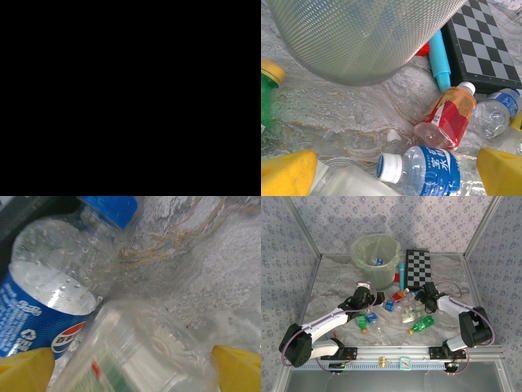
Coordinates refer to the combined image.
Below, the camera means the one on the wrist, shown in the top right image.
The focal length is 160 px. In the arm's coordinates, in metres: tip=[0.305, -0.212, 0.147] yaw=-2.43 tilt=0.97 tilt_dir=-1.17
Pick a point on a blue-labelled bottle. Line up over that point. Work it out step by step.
Blue-labelled bottle: at (432, 169)
Spot straight below the gripper: (354, 167)
Error right in the picture ≈ 0.071 m
Error up in the picture ≈ -0.003 m
Picture right, in the arm's axes = (cos(yaw), sin(yaw)) = (cos(-2.43), sin(-2.43)) = (-0.757, -0.653)
Picture up, in the arm's axes = (-sin(yaw), cos(yaw)) = (0.653, -0.757)
Move = error right × picture right + error up × picture up = 0.071 × (-0.757, -0.653) + (-0.003) × (0.653, -0.757) = (-0.056, -0.044) m
Goal = tip + move = (0.305, -0.212) + (-0.056, -0.044) = (0.249, -0.256) m
Distance to move = √((-0.056)² + (-0.044)²) = 0.071 m
Lined up before moving (within 0.02 m)? 0.071 ≥ 0.02, so no
